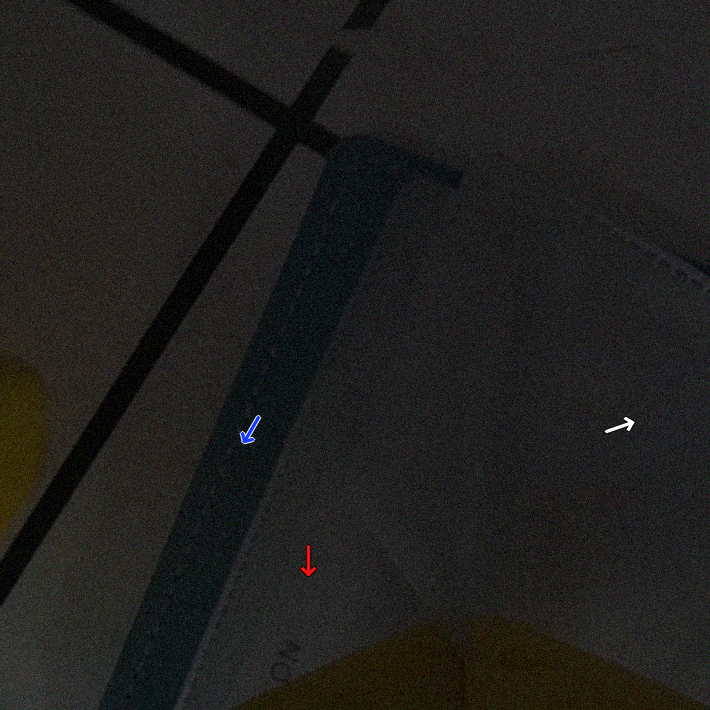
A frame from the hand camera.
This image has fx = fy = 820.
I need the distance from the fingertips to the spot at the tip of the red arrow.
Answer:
My estimate: 2.6 cm.
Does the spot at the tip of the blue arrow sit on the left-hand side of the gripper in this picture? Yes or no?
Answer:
yes
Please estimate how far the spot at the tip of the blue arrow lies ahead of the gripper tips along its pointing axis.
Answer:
2.9 cm along the approach axis.
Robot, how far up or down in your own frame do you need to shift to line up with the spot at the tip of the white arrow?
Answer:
Nudge it 2.0 cm up.
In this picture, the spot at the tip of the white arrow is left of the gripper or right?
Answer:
Right, no doubt.
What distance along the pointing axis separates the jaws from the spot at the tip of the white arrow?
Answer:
2.2 cm from the fingertips.
